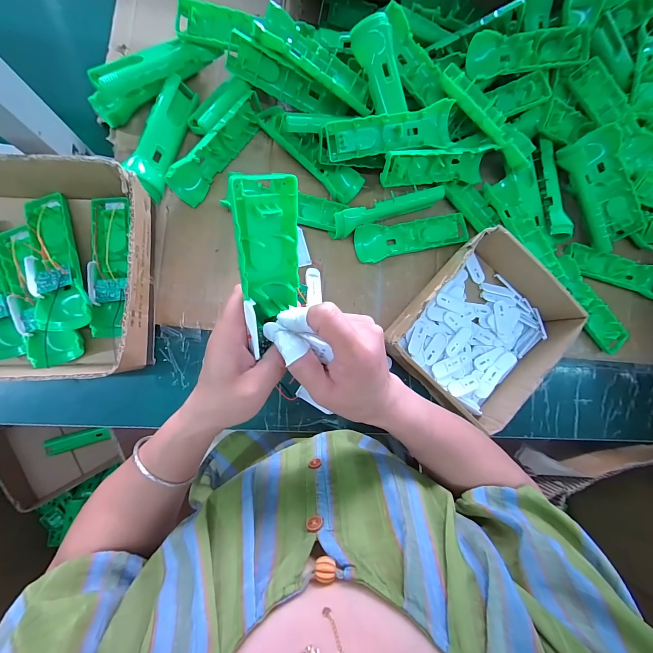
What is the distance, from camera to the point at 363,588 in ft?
0.603

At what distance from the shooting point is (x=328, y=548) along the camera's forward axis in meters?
0.211

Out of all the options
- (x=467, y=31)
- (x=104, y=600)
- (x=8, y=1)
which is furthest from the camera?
(x=8, y=1)

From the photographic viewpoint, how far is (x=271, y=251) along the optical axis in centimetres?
21.1

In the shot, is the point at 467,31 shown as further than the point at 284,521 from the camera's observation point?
Yes

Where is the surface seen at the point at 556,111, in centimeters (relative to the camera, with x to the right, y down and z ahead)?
(31.7, -29.6, 41.6)

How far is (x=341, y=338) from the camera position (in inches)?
7.52

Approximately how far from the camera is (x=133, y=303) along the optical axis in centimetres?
31.5

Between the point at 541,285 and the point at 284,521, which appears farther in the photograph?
the point at 541,285

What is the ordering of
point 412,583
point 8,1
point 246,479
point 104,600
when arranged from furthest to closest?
point 8,1 → point 246,479 → point 104,600 → point 412,583

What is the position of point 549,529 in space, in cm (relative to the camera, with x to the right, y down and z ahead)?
(17.9, 16.3, 24.3)

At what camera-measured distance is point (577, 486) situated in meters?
0.416

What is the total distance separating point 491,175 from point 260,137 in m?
0.364

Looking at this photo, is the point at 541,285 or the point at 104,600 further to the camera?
the point at 541,285

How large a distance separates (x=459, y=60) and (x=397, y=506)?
21.23 inches

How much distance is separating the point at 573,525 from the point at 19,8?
1488mm

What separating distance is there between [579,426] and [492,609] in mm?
412

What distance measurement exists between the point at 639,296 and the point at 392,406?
506 mm

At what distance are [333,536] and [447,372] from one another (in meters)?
0.265

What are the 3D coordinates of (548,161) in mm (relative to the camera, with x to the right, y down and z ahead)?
(319, -238, 435)

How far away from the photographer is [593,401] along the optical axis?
470mm

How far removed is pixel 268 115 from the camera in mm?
413

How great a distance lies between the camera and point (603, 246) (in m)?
0.440
